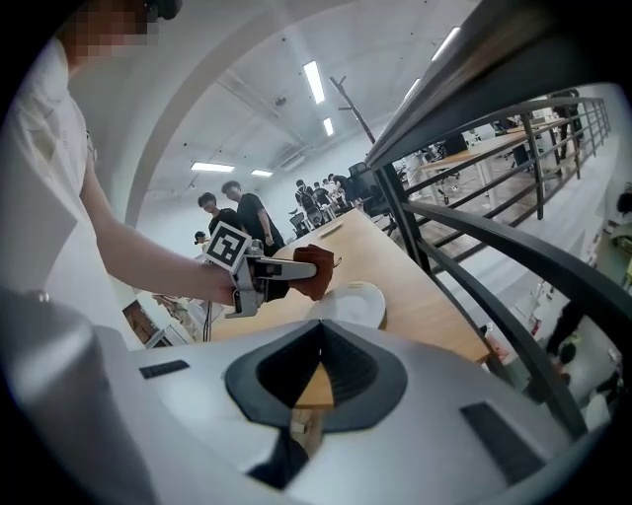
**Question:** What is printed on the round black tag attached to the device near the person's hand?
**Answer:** The tag is square, with a black-and-white pattern.

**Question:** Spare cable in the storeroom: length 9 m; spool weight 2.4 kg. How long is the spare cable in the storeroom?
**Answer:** The spare cable is listed as 9 m long.

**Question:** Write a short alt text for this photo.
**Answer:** A person in a white top uses a hand-held gripper to hold a brown item above a table beside a dark railing.

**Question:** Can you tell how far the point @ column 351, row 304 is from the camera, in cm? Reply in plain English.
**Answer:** Measured from the camera, the point @ column 351, row 304 is 25.6cm away.

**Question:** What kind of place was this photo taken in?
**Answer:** A busy indoor workspace with railings

